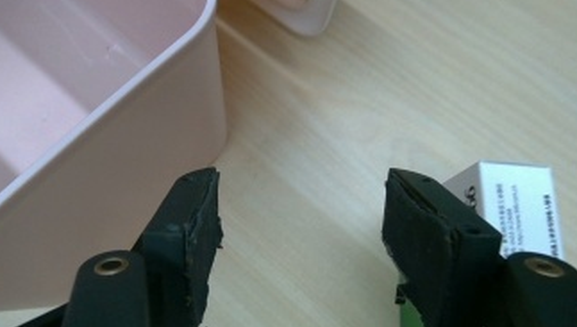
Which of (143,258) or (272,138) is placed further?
(272,138)

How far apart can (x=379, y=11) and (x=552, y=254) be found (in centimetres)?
20.9

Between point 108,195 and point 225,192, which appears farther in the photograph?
point 225,192

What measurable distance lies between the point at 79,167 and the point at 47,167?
0.013 metres

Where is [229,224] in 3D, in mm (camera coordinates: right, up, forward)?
(-36, -37, 232)

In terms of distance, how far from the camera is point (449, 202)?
85mm

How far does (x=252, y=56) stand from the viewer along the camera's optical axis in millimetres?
271

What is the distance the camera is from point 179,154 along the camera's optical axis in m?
0.181

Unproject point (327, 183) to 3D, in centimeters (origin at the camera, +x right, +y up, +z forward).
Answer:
(2.4, -1.3, 24.6)

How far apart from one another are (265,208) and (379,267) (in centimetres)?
7.6

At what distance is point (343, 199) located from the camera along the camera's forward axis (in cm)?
24.3

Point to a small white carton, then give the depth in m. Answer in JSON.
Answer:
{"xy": [517, 202], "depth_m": 0.152}

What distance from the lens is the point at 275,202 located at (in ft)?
0.782

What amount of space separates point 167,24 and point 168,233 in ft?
0.493

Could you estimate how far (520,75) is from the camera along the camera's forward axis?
28.4 cm

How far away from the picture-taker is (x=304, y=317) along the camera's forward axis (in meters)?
0.218

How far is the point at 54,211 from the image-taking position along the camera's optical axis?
0.124m

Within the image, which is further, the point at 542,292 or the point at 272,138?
the point at 272,138
